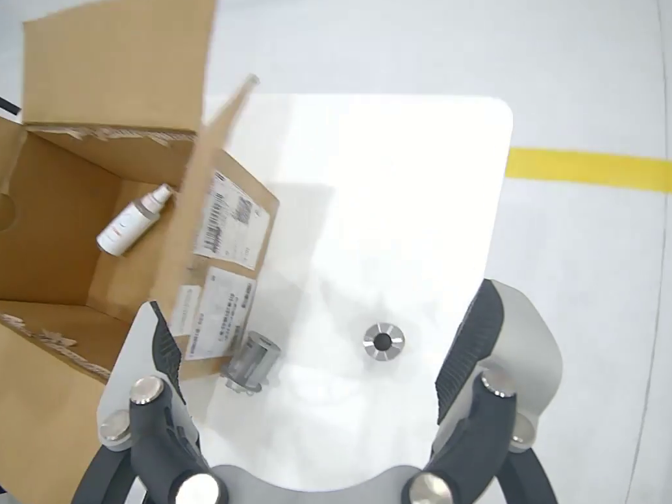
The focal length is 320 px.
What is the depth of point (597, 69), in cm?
88.5
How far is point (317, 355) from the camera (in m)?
0.385
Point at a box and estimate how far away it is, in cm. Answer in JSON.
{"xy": [19, 202], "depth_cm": 39.7}
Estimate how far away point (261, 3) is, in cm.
132.0
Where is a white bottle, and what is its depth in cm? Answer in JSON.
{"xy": [141, 214], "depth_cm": 44.2}
